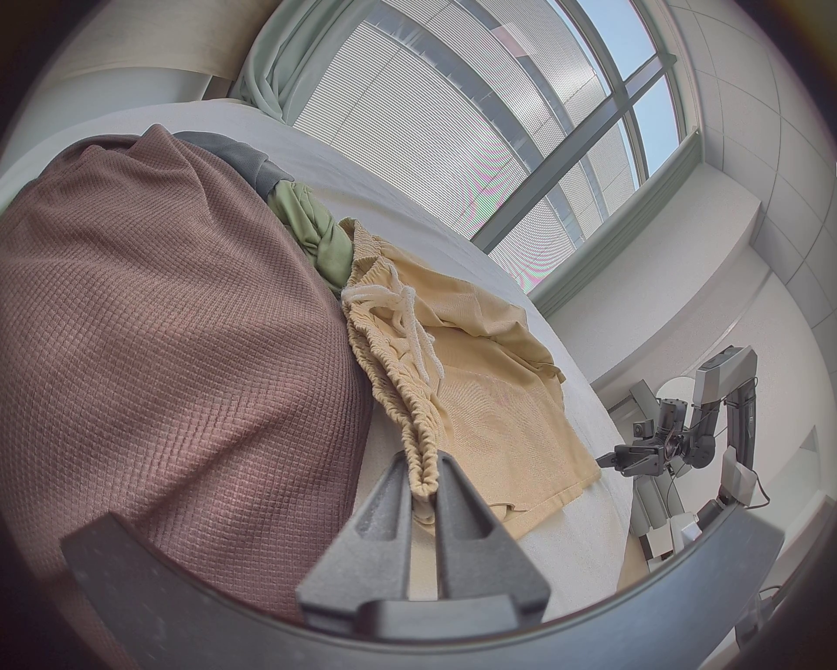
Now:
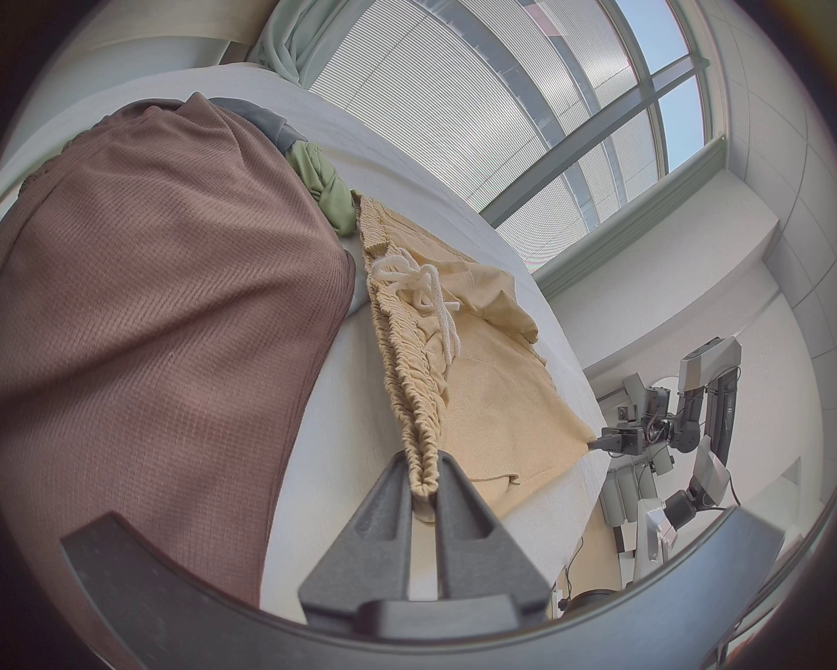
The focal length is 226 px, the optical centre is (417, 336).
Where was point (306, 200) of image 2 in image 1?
[295, 259]
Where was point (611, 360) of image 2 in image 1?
[615, 370]
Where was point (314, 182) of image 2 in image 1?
[308, 232]
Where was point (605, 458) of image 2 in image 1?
[627, 481]
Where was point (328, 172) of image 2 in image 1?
[323, 218]
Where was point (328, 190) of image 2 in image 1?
[327, 241]
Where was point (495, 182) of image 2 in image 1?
[481, 209]
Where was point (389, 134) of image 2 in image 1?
[374, 170]
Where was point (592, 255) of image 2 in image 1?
[583, 270]
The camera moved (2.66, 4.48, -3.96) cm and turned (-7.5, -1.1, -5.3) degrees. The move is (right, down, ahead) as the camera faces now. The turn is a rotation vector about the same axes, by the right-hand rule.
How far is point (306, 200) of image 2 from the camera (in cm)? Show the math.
Match in image 1: (295, 259)
Lens distortion: too large to triangulate
Estimated depth ≈ 16.4 cm
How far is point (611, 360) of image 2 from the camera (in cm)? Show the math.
Match in image 1: (615, 370)
Lens distortion: too large to triangulate
Estimated depth ≈ 169.1 cm
